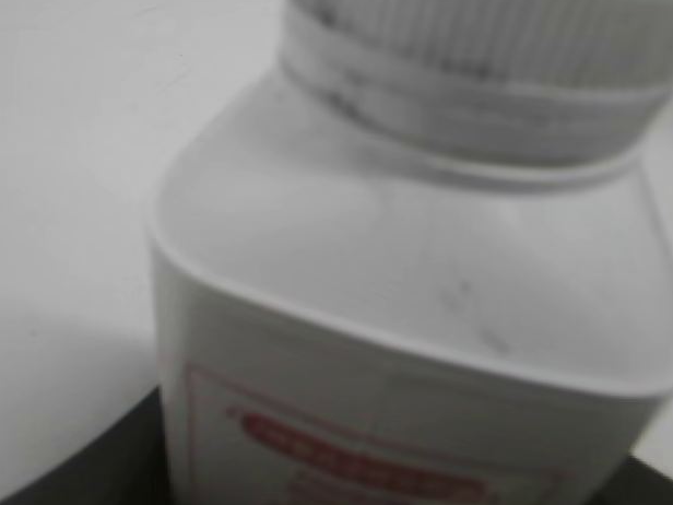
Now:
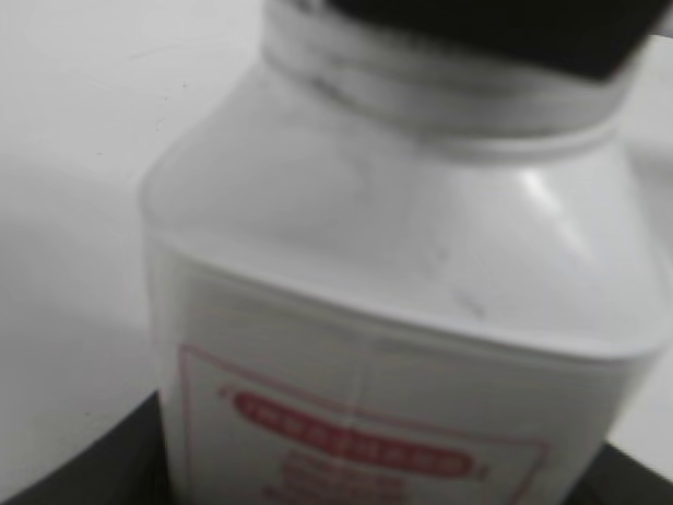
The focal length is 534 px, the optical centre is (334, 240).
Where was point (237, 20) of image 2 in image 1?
out of view
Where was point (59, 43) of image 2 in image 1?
out of view
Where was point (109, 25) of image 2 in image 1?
out of view
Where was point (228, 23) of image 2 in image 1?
out of view
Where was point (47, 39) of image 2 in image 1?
out of view
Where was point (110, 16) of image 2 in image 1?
out of view
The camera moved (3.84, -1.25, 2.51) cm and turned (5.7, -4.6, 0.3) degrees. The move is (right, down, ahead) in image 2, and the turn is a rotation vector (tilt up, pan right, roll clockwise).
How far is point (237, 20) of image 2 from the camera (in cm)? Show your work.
Same point in image 1: out of view, so can't triangulate
Estimated depth ≈ 36.7 cm
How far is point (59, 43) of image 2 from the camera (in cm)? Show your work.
Same point in image 1: out of view, so can't triangulate
Estimated depth ≈ 29.9 cm
